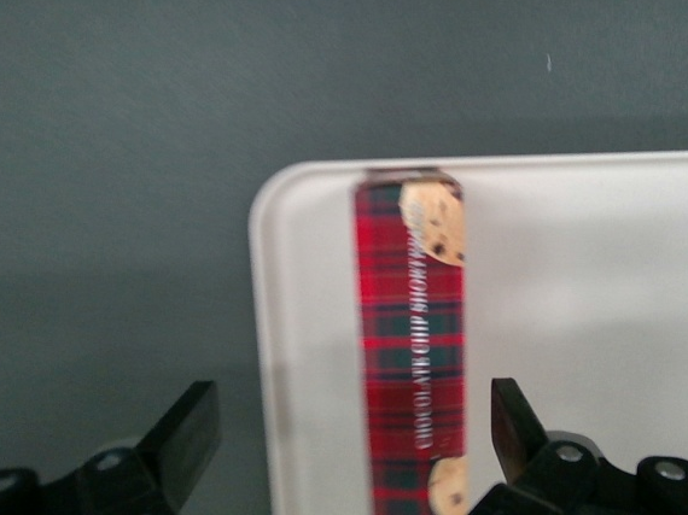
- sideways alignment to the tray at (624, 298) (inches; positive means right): 5
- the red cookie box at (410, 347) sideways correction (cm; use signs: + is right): 2
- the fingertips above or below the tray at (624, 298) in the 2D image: below
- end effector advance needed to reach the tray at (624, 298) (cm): 8
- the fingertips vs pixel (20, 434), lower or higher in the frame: higher
